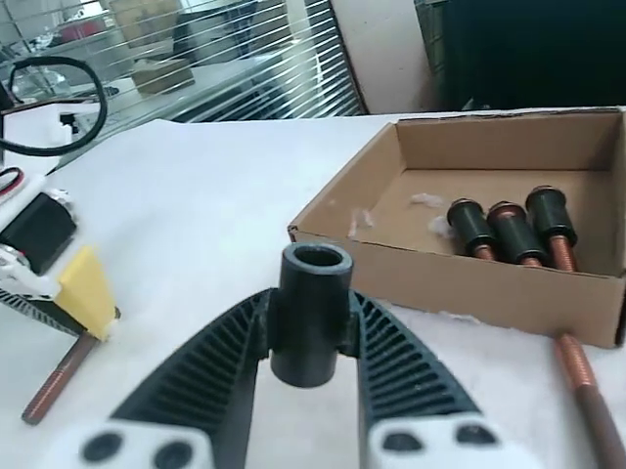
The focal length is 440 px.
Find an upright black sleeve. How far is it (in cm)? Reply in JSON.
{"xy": [313, 278], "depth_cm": 11.3}
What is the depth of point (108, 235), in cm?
39.8
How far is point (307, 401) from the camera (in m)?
0.196
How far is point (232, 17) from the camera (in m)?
1.159
